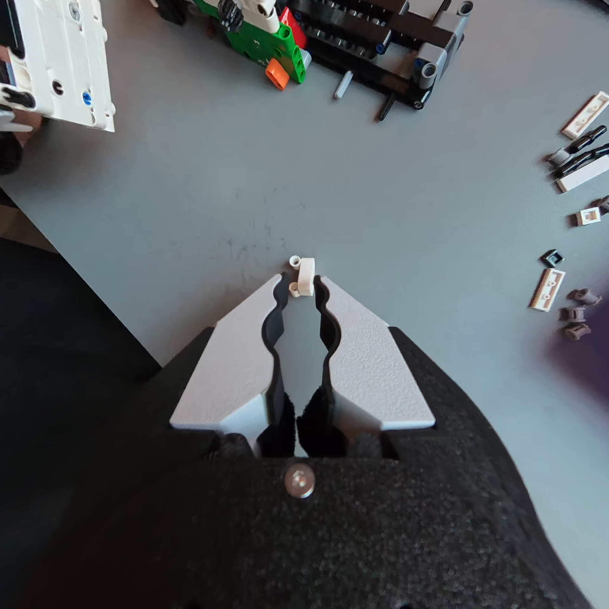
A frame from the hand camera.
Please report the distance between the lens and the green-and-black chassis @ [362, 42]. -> 14.7 cm.
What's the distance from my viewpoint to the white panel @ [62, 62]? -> 11.6 cm.
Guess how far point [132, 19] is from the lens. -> 19.7 cm.
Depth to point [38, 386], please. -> 20.4 cm.
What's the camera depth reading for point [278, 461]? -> 5.2 cm.
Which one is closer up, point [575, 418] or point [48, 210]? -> Point [575, 418].
